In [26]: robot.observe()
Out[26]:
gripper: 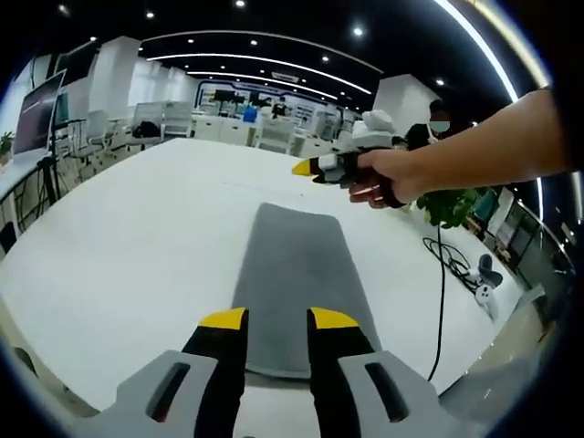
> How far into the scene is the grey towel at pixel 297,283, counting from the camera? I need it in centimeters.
28.4 centimetres.
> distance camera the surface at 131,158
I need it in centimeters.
54.9 centimetres.
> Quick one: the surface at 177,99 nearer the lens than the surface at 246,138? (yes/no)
No.
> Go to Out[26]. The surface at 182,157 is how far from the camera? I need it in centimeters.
65.3 centimetres.
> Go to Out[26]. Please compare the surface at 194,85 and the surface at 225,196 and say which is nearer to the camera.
The surface at 225,196.
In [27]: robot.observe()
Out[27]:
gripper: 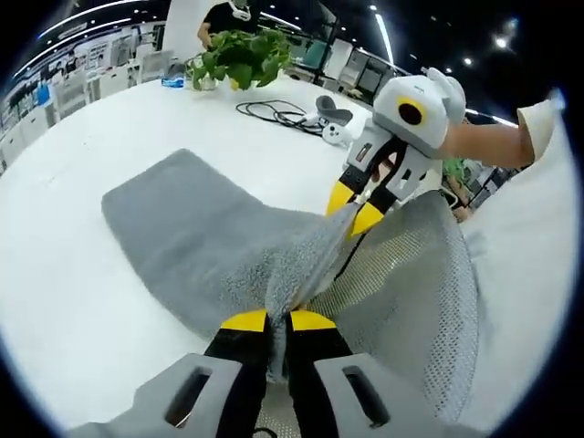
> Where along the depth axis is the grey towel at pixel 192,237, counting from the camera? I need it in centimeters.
22.4 centimetres.
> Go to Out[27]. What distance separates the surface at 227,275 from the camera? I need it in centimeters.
19.8 centimetres.
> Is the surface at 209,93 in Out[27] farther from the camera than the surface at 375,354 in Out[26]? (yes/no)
Yes.
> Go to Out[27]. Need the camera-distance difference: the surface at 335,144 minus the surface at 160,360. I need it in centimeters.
41.1 centimetres.
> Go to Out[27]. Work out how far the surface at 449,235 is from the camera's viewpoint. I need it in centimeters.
16.4 centimetres.
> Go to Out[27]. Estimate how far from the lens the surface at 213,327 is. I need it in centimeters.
16.4 centimetres.
